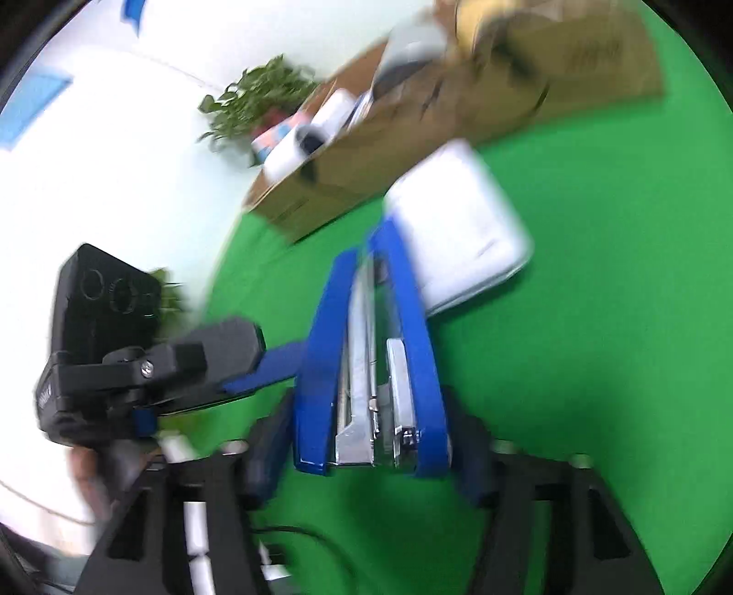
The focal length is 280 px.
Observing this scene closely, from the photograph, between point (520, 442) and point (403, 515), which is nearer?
point (520, 442)

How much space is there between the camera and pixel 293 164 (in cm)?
22.0

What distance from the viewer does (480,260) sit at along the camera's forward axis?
120mm

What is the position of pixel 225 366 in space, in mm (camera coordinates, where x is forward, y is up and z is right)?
(78, -15, -44)

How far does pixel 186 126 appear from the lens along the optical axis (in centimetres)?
74.1

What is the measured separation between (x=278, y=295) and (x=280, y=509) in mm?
229

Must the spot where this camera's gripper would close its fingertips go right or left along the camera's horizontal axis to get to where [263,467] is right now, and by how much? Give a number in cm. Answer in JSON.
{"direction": "left", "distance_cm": 3.1}

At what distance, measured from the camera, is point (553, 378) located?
0.102 meters

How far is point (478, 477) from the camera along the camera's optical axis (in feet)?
0.207

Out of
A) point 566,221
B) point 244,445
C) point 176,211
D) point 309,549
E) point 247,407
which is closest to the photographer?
point 244,445

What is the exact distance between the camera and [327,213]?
271mm

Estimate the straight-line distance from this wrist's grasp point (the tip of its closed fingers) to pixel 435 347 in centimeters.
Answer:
4.7

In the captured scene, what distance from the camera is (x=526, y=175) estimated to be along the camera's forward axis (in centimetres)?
14.4

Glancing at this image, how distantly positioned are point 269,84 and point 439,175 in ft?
3.244

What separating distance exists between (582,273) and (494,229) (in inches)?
1.94

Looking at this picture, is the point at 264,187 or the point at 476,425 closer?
the point at 476,425

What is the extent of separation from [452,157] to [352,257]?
94mm

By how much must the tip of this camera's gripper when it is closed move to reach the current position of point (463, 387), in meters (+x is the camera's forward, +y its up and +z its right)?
(0.003, 0.002, 0.046)

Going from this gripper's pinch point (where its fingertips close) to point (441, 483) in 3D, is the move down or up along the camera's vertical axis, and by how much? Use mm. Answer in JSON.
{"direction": "down", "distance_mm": 43}

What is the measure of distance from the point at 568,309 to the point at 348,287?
11.0 cm

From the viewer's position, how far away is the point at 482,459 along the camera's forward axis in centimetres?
6.8

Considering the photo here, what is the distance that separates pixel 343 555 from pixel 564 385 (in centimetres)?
16.1

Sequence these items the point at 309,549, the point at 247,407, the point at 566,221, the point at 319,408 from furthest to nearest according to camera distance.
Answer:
the point at 247,407
the point at 309,549
the point at 566,221
the point at 319,408

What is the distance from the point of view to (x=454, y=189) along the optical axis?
147 millimetres

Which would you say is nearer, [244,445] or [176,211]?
[244,445]

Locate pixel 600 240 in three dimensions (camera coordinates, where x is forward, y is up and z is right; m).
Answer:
(0.101, 0.039, 0.115)

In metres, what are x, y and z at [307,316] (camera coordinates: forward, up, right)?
(0.255, 0.002, -0.056)
